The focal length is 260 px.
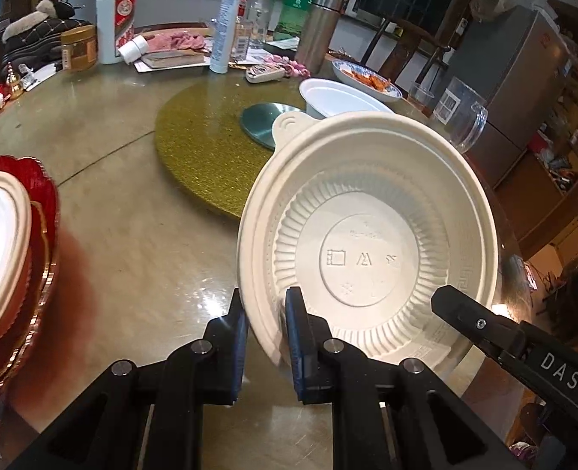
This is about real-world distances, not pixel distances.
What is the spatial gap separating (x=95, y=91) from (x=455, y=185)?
50.7cm

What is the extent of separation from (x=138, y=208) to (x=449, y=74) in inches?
78.08

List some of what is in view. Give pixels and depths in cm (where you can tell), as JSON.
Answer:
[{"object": "steel flask", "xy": [319, 32], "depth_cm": 42.7}, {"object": "glass jar", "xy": [261, 2]}, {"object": "cream plastic bowl", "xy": [369, 246], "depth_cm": 15.7}]

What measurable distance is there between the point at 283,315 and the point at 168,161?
0.206m

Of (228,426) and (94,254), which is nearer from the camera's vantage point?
(228,426)

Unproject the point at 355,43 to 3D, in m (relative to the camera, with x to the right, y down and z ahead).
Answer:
(0.446, -1.186, 1.298)

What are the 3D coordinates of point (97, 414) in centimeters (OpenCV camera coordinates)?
(-5.1, 5.0, 4.5)

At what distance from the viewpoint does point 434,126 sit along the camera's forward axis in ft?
1.344

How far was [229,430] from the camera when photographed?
14.8 cm

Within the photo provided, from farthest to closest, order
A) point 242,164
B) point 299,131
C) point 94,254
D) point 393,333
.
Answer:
1. point 242,164
2. point 94,254
3. point 393,333
4. point 299,131

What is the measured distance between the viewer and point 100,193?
0.714ft

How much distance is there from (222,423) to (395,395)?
0.142m

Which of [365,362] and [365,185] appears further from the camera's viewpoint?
[365,185]

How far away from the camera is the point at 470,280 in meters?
0.133

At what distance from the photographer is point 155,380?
0.064m

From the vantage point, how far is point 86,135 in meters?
0.252

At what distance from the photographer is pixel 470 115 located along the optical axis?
0.336m

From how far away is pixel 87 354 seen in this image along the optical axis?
0.459 ft
